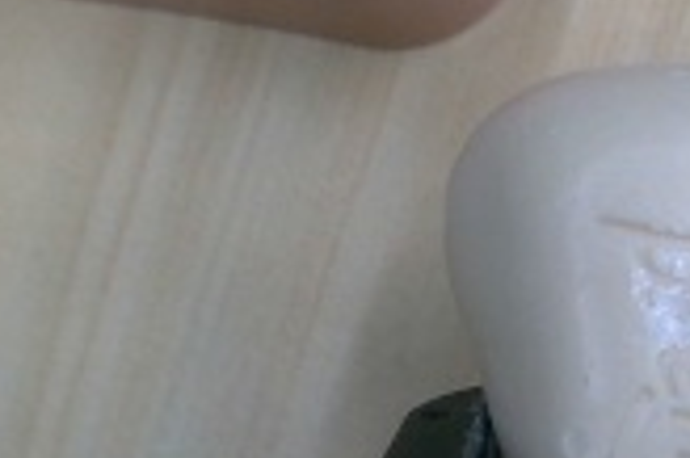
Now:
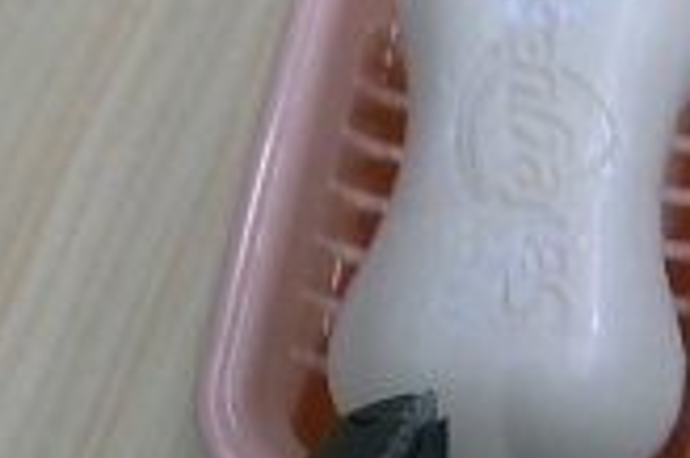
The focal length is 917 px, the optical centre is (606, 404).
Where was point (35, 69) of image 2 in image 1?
out of view
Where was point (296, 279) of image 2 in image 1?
out of view
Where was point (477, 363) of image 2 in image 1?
out of view
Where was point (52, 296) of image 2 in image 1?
out of view
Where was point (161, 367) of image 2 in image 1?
out of view
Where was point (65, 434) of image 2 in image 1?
out of view
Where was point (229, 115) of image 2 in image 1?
out of view
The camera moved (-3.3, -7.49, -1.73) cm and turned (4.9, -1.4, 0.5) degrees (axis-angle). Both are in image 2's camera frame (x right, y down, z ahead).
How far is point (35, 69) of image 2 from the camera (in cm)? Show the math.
In image 1: out of view, so can't triangulate
Depth ≈ 18.3 cm
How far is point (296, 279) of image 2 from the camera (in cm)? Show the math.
In image 1: out of view, so can't triangulate
Depth ≈ 14.8 cm
